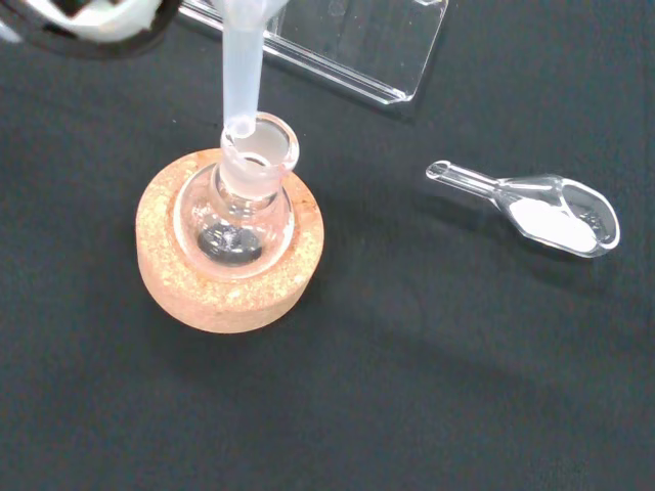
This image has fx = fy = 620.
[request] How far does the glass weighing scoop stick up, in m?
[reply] I'd say 0.027m.
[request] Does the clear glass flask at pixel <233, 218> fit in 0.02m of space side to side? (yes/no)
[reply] no
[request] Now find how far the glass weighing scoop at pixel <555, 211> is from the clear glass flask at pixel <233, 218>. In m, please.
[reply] Estimated: 0.179m.
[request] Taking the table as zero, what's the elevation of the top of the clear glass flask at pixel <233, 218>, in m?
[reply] Its top is 0.090m up.
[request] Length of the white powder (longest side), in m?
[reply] Looks like 0.051m.
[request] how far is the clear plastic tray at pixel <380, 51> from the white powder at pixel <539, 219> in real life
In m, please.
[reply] Straight line: 0.136m.
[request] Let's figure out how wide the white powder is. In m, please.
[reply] roughly 0.017m
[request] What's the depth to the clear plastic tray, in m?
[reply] Roughly 0.372m from the viewpoint.
